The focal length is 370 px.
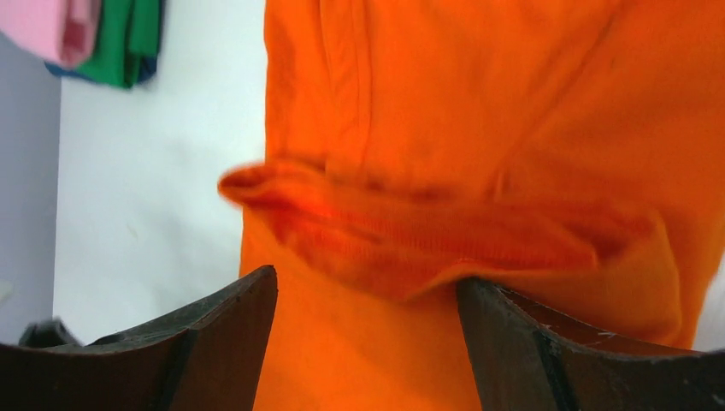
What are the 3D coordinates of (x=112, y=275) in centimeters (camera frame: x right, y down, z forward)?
(-28.3, 7.1, 40.4)

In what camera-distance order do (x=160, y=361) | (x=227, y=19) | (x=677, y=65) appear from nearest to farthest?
(x=160, y=361) → (x=677, y=65) → (x=227, y=19)

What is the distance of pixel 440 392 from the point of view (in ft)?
0.55

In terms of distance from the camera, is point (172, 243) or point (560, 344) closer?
point (560, 344)

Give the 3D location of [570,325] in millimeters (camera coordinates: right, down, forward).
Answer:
(46, 26, 84)

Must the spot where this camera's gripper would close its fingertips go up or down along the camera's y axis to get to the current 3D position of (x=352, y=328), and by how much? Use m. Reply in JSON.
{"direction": "down", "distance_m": 0.035}

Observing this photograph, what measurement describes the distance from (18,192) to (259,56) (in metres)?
0.52

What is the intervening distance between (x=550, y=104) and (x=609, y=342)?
8.7 cm

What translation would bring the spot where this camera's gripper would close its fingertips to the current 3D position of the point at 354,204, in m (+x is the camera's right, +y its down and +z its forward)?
(-0.005, -0.029, 0.028)

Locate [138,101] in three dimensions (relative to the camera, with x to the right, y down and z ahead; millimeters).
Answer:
(-214, -102, 342)

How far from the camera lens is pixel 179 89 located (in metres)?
0.30

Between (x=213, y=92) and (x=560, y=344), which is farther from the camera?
(x=213, y=92)

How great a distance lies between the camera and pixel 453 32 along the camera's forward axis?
0.15 meters

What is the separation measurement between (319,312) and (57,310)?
546 millimetres

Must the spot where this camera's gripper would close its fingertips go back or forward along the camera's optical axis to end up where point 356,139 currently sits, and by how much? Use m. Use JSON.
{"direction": "forward", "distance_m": 0.031}

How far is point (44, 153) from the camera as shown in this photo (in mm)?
527

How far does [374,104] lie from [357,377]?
5.48 inches

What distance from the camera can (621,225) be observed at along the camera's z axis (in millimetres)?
118

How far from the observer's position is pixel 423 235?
0.16m

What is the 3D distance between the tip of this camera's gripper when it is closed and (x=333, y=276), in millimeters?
41

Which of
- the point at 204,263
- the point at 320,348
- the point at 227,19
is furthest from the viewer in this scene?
the point at 204,263

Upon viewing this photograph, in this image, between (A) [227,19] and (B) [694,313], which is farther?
(A) [227,19]

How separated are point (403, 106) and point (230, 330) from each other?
0.11 m

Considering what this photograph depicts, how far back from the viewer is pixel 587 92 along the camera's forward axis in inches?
4.78

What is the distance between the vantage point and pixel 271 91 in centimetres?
21.9

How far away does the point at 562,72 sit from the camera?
12.6 cm

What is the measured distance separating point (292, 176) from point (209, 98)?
0.13 m
